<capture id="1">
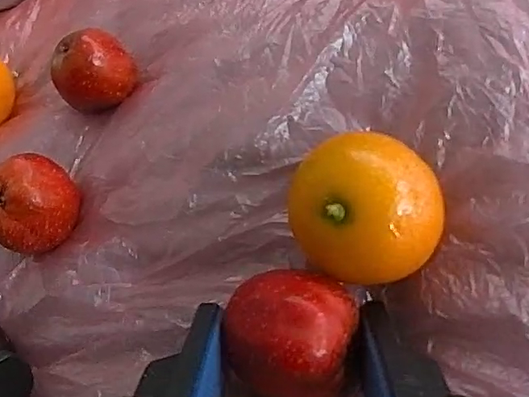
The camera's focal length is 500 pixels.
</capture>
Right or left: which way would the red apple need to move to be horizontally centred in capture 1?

right

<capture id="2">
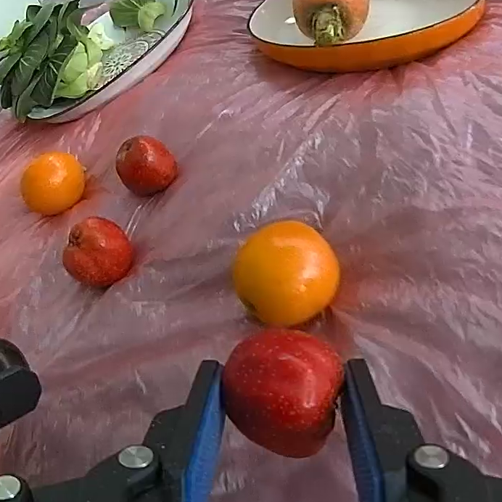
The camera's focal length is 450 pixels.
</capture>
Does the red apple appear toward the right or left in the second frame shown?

left

